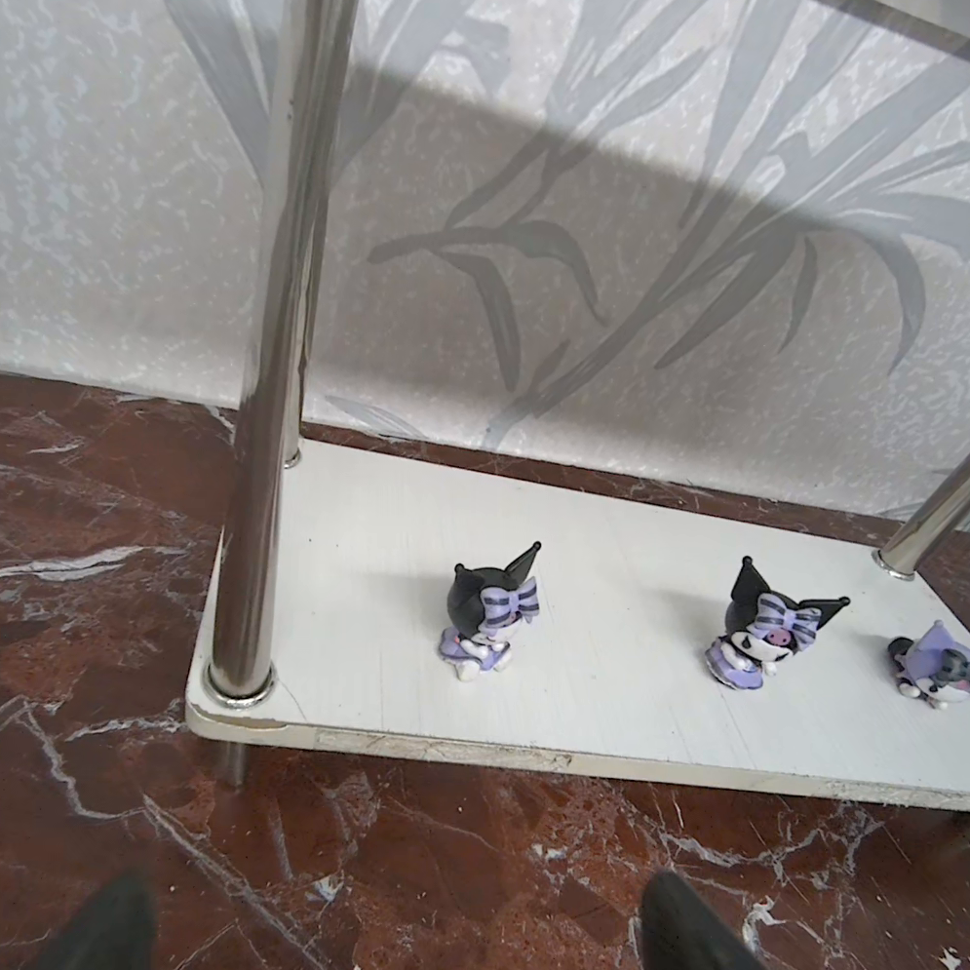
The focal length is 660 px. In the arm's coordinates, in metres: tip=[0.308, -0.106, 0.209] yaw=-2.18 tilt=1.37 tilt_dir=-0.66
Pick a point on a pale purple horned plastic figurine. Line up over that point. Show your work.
Pale purple horned plastic figurine: at (489, 596)
Spot straight below the gripper: below the picture
Offset right in the picture ≈ 0.062 m
Offset up in the picture ≈ 0.163 m
Picture right, in the arm's axes = (cos(yaw), sin(yaw)) = (cos(-2.18), sin(-2.18)) = (-0.572, -0.820)
Picture up, in the arm's axes = (-sin(yaw), cos(yaw)) = (0.820, -0.572)
Move = offset right × picture right + offset up × picture up = 0.062 × (-0.572, -0.820) + 0.163 × (0.820, -0.572) = (0.098, -0.144) m
Goal = tip + move = (0.308, -0.106) + (0.098, -0.144) = (0.406, -0.250) m
Length of the move = √(0.098² + (-0.144)²) = 0.174 m
Already lined up (within 0.02 m)? 0.174 ≥ 0.02, so no
